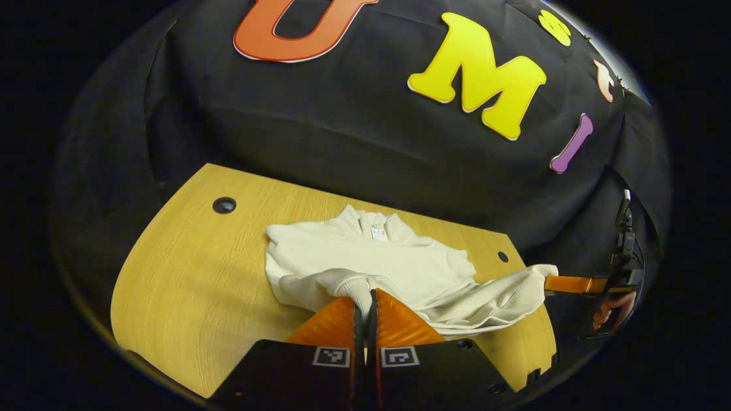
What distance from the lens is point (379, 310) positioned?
10.6cm

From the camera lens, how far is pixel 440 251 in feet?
1.45

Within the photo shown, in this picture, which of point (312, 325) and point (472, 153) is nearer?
point (312, 325)

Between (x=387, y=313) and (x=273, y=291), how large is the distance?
9.47 inches

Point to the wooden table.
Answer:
(187,279)

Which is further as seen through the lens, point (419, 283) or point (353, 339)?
point (419, 283)

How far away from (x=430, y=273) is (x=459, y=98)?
0.42 meters

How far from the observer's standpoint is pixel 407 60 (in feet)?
1.02

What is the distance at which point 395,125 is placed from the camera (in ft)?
1.35

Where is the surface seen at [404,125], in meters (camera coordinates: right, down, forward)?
(0.083, -0.192, 0.412)

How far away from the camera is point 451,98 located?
1.183 feet

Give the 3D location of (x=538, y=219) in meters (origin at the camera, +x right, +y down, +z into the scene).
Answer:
(0.701, 0.065, 0.634)

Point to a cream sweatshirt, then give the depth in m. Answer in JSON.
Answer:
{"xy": [377, 260], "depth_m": 0.382}

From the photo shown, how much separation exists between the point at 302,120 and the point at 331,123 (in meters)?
0.07

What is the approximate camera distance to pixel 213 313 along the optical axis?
20.4cm

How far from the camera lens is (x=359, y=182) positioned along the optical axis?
20.31 inches

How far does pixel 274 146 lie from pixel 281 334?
0.43 metres

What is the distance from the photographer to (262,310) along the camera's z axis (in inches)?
9.60

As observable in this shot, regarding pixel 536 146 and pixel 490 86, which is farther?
pixel 536 146
